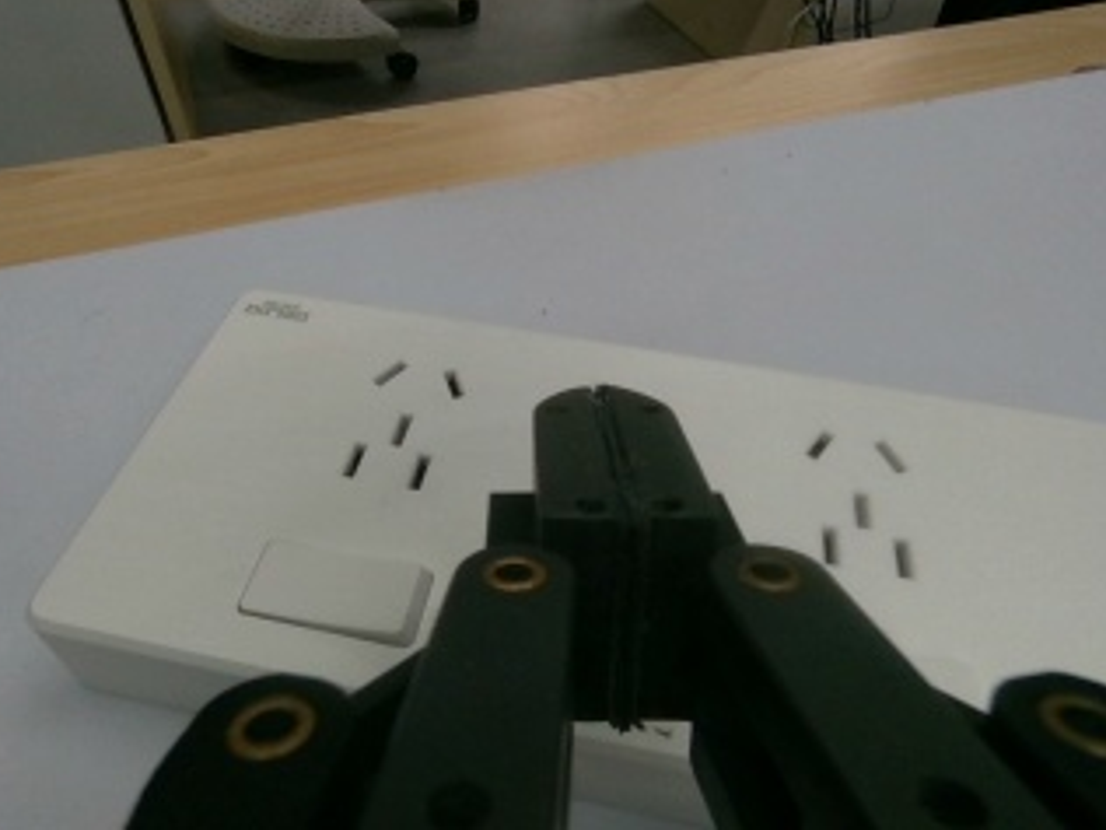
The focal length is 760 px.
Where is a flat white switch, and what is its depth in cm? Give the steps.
Location: (334, 586)
Endpoints: (253, 571), (424, 608)
Size in the image = sqrt((424 - 253)^2 + (608 - 571)^2) = 175 px
Actual size ≈ 2.9 cm
Distance from the camera = focal length * actual size / size in the image = 760 * 2.9 / 175 = 12.6 cm
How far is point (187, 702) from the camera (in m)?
0.132
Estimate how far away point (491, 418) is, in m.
0.151
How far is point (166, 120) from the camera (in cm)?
116.4
